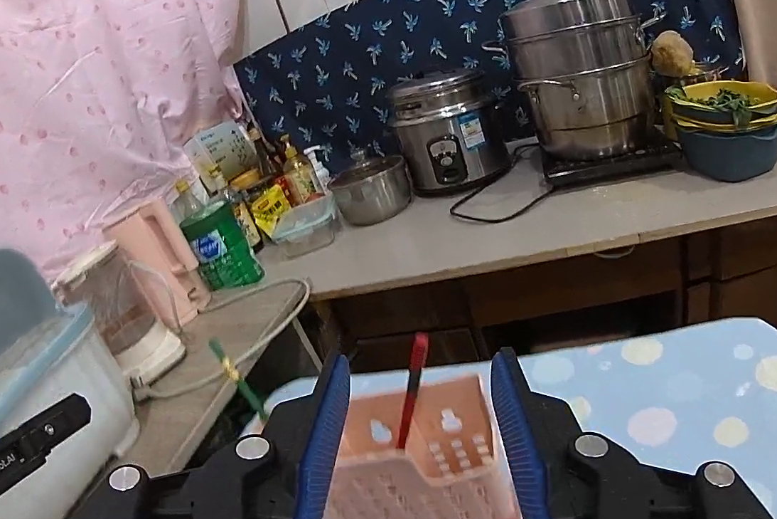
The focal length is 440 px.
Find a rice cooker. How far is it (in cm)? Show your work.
Position in the image: (442, 118)
Edge pixels: (399, 143), (495, 115)
Span in pixels = sqrt((495 - 399)^2 + (143 - 115)^2) = 100 px
Physical span: about 22.3 cm
Distance from the camera = focal length * physical span / span in pixels = 440 * 22.3 / 100 = 98.1 cm
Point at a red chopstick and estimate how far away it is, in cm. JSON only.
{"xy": [418, 356], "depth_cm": 24.6}
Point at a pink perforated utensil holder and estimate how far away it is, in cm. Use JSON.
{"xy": [442, 494], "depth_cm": 28.1}
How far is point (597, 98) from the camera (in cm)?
72.0
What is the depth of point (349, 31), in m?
1.093
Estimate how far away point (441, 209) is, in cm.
93.6
